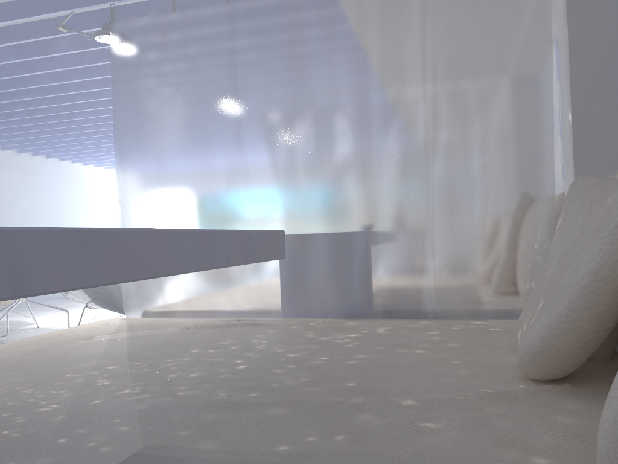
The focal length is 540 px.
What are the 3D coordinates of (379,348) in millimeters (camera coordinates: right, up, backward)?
(207, -339, -1560)

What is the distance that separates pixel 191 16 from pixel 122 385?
189 cm

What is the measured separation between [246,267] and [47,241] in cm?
193

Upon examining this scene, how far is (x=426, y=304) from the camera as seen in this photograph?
86.9 inches

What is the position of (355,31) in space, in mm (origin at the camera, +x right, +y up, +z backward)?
(198, 859, -2291)

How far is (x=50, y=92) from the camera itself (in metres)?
6.04

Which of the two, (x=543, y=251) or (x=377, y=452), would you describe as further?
(x=543, y=251)

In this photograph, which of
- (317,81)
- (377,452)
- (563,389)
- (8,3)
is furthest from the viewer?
(8,3)

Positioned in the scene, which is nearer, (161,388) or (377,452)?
(377,452)

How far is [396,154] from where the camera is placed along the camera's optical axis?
88.2 inches

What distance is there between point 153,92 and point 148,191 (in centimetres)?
48

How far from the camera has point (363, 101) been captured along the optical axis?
90.1 inches

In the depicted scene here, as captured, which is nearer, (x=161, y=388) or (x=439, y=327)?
(x=161, y=388)

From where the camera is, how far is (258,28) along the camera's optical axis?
2.40 meters

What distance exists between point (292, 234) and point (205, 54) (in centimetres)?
95

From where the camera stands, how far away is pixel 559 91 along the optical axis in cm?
329

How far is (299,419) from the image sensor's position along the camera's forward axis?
961 mm

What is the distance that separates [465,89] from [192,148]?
1.24 meters

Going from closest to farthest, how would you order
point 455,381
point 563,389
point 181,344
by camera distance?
point 563,389, point 455,381, point 181,344

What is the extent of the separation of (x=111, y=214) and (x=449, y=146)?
36.5 feet

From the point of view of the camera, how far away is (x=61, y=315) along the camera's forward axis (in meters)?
5.79

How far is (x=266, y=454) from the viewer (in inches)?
31.8

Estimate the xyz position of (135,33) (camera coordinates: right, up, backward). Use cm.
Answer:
(-83, 95, -257)
